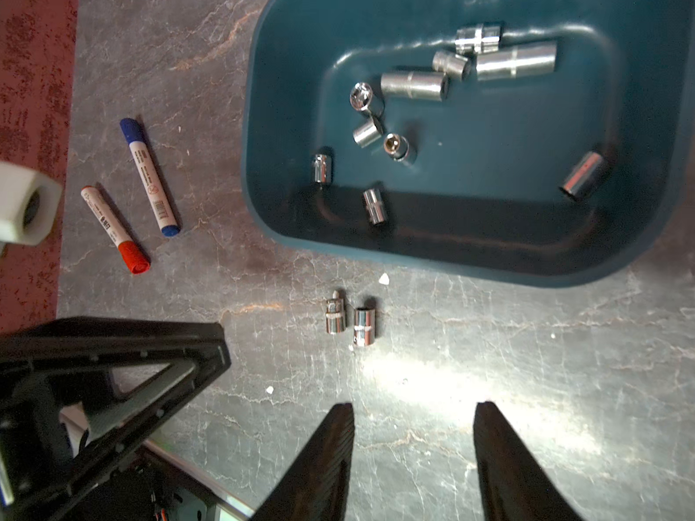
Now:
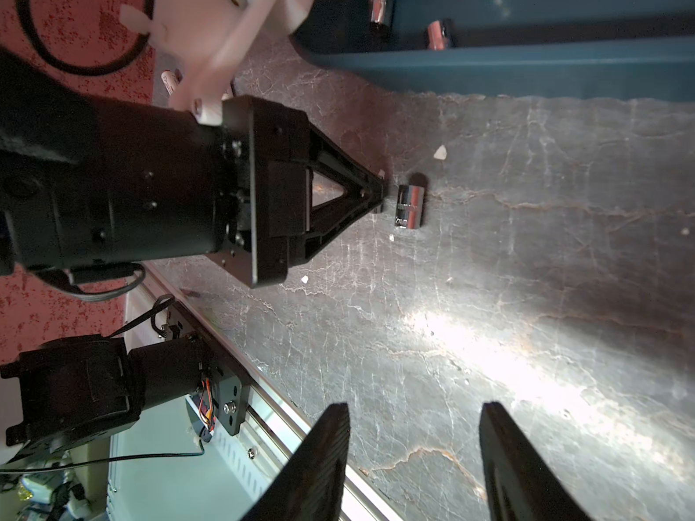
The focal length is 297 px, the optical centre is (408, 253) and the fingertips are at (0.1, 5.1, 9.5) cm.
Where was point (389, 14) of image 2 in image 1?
[329, 175]
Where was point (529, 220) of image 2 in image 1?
[457, 331]
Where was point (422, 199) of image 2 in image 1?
[374, 317]
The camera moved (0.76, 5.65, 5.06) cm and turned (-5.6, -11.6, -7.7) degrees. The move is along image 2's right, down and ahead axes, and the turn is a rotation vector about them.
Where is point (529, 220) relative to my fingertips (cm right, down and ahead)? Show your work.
Match in image 1: (457, 331)
Lens distortion: small, but non-square pixels can throw off triangulation
Depth by eye ≈ 16.0 cm
Right of the camera = (x - centre x) × depth / focal length = (529 - 408) × 16.0 / 297 = 6.5 cm
Down from the camera = (y - centre y) × depth / focal length = (220 - 253) × 16.0 / 297 = -1.8 cm
Offset = (right, down, depth) - fingertips = (6.5, -1.8, 16.0) - (0.1, 5.1, 9.5) = (6.4, -6.9, 6.5) cm
If I closed now, would that point be between the fingertips? no
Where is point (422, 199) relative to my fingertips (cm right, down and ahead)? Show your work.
Match in image 1: (374, 317)
Lens distortion: small, but non-square pixels can throw off triangulation
Depth by eye ≈ 19.5 cm
Right of the camera ≈ 0.9 cm
Down from the camera ≈ -3.3 cm
Offset = (right, down, depth) - fingertips = (0.9, -3.3, 19.5) - (0.1, 5.1, 9.5) = (0.8, -8.4, 10.0) cm
If I closed now, would that point be between the fingertips? no
